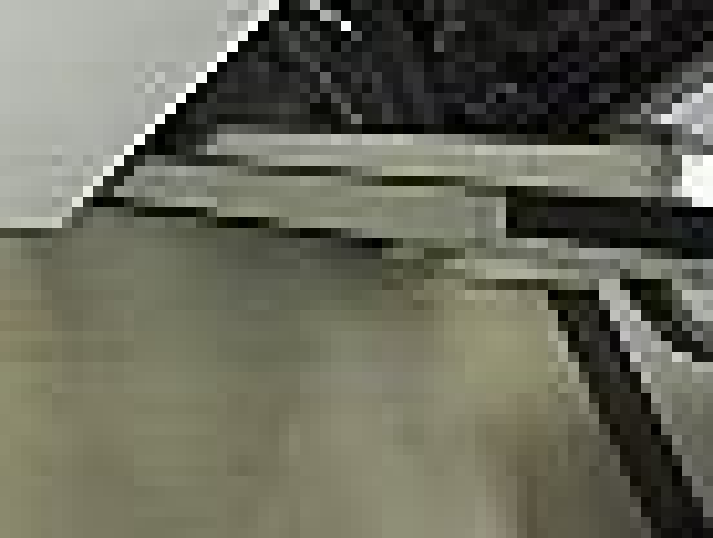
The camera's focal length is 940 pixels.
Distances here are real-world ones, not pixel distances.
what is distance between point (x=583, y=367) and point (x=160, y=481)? 40.0 in.
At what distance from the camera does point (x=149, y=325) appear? 45.6 in.
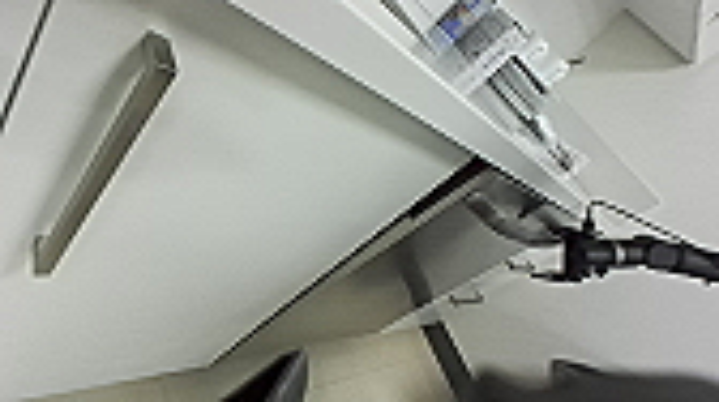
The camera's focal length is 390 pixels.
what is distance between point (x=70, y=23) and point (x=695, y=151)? 69.7 in.
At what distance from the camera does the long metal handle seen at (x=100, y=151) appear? 10.7 in.
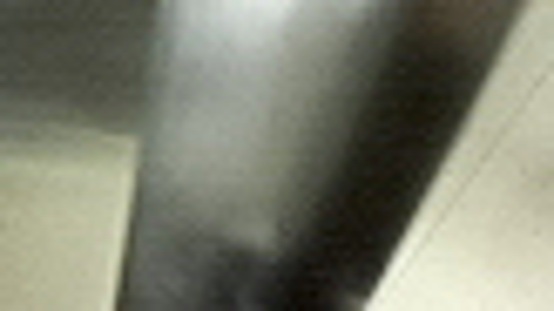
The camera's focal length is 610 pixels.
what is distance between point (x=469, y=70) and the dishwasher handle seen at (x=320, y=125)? 1.0 in.
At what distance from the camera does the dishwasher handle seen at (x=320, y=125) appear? 2.8 in.
